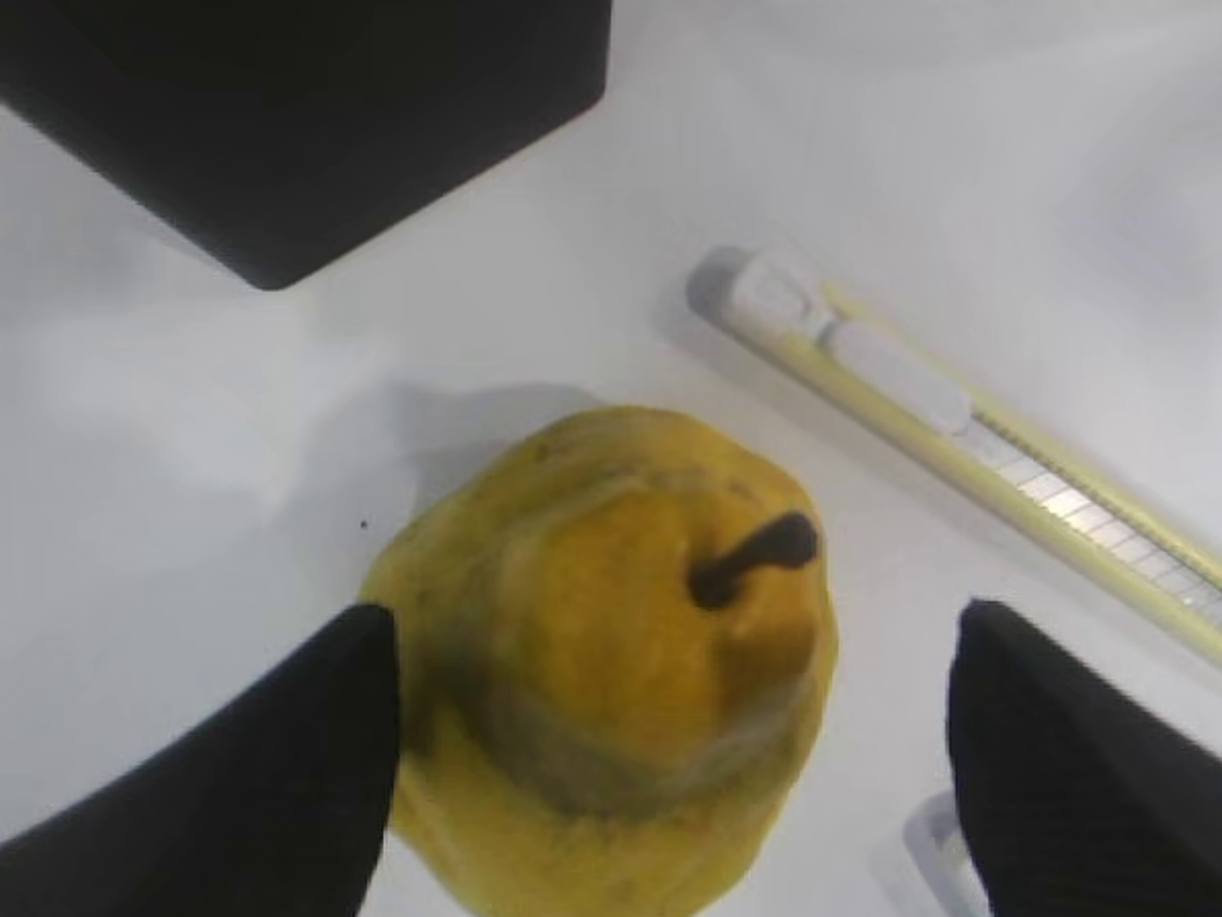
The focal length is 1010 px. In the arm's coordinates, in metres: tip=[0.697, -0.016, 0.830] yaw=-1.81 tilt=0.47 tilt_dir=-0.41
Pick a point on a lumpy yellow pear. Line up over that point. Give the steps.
Lumpy yellow pear: at (616, 649)
Spot straight below the gripper: (675, 677)
Offset right in the picture: about -0.009 m
Offset up in the picture: about 0.006 m
Picture right, in the arm's axes = (cos(yaw), sin(yaw)) = (cos(-1.81), sin(-1.81)) = (-0.237, -0.972)
Picture up, in the arm's axes = (-sin(yaw), cos(yaw)) = (0.972, -0.237)
Move = offset right * picture right + offset up * picture up = -0.009 * (-0.237, -0.972) + 0.006 * (0.972, -0.237) = (0.008, 0.007) m
Goal = tip + move = (0.697, -0.016) + (0.008, 0.007) = (0.705, -0.009) m
Distance to move = sqrt(0.008^2 + 0.007^2) = 0.011 m
Already lined up (within 0.02 m)? 0.011 < 0.02, so yes
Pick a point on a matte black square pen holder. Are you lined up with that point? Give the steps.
Matte black square pen holder: at (308, 74)
Spot straight below the gripper: (675, 677)
Offset right in the picture: about -0.046 m
Offset up in the picture: about 0.072 m
Picture right, in the arm's axes = (cos(yaw), sin(yaw)) = (cos(-1.81), sin(-1.81)) = (-0.237, -0.972)
Picture up, in the arm's axes = (-sin(yaw), cos(yaw)) = (0.972, -0.237)
Move = offset right * picture right + offset up * picture up = -0.046 * (-0.237, -0.972) + 0.072 * (0.972, -0.237) = (0.081, 0.028) m
Goal = tip + move = (0.697, -0.016) + (0.081, 0.028) = (0.778, 0.012) m
Distance to move = sqrt(0.081^2 + 0.028^2) = 0.086 m
Lined up (within 0.02 m)? 0.086 >= 0.02, so no
